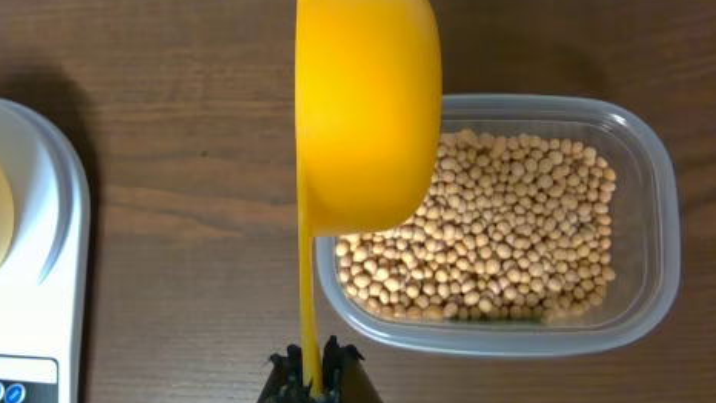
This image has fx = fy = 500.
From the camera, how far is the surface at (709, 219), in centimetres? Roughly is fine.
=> 31 cm
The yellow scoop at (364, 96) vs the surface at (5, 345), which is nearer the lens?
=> The yellow scoop at (364, 96)
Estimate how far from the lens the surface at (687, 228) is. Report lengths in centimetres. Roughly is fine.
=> 31 cm
